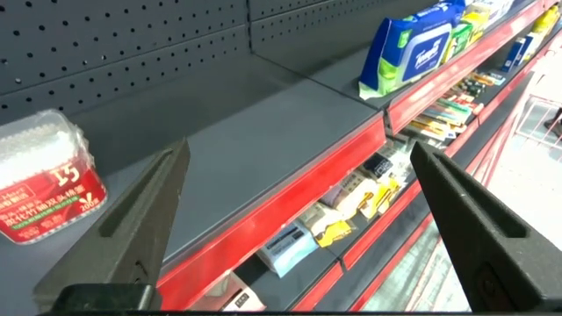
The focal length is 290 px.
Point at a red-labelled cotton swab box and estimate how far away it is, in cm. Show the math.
Position in the image: (44, 189)
Edge pixels: (17, 121), (60, 229)
Apparent size = √((60 - 17)² + (229 - 121)²) = 116 px
Real size ≈ 10.8 cm
Depth = focal length × real size / apparent size = 290 × 10.8 / 116 = 27.0 cm
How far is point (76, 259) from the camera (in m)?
0.074
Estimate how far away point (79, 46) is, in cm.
40.4
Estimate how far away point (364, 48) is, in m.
0.588
